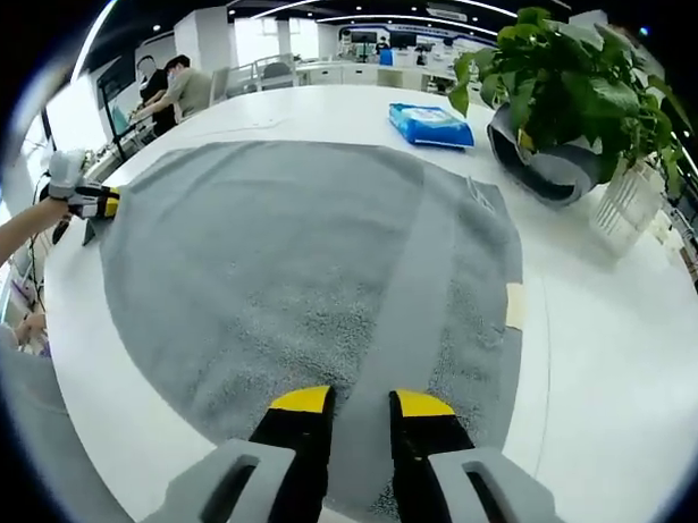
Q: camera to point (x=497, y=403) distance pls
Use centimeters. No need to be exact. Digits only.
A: 10
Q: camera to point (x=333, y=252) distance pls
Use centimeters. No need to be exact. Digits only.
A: 17
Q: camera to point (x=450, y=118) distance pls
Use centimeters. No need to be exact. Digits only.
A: 33
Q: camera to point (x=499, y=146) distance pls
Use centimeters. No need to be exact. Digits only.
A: 27
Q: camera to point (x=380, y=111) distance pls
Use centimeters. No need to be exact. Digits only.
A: 47
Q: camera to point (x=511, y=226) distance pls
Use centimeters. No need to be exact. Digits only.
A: 20
